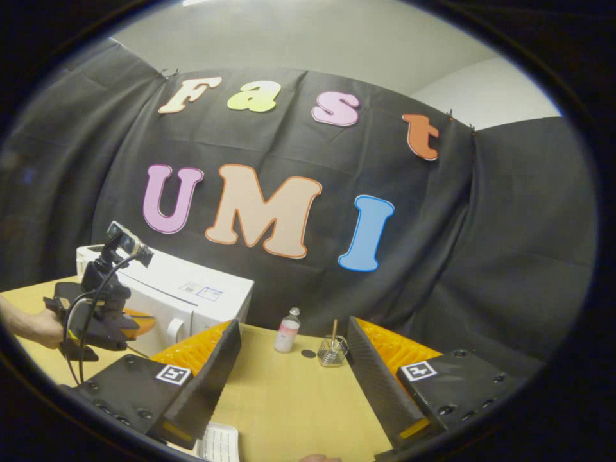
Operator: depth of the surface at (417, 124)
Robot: 0.715 m.
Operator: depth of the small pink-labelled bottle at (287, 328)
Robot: 0.571 m.
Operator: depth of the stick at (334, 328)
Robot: 0.631 m.
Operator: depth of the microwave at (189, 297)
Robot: 0.361 m.
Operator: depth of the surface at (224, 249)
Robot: 0.693 m.
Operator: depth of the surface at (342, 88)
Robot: 0.723 m.
